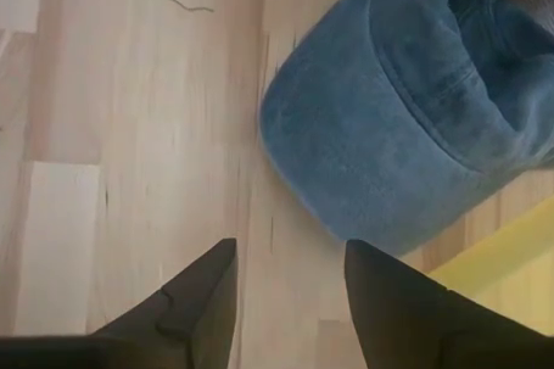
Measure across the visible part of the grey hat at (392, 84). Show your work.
Physical size ~ 13.8 cm
Endpoints: (319, 23), (508, 181)
Size in pixels = sqrt((508 - 319)**2 + (181 - 23)**2) = 246 px
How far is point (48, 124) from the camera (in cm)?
23.9
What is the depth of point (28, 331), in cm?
23.2
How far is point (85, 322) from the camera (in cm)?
23.5
